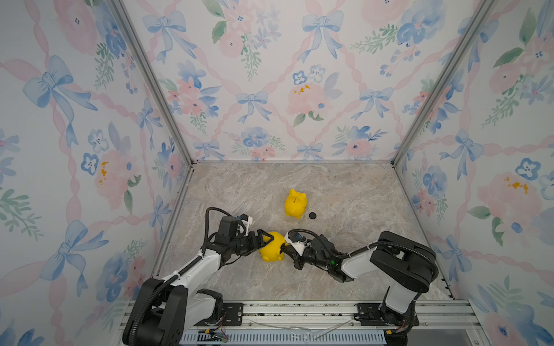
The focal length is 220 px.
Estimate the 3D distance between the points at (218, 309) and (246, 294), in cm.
15.7
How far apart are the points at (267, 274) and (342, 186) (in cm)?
58.0
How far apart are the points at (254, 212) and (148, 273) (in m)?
0.503
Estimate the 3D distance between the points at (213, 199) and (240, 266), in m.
0.367
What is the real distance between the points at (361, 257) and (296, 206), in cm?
41.0
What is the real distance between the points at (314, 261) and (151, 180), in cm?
74.0
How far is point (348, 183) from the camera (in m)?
1.139
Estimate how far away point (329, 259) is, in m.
0.699
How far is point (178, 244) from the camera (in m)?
0.925
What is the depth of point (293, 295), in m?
0.803
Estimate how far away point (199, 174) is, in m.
1.178
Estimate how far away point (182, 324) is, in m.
0.444
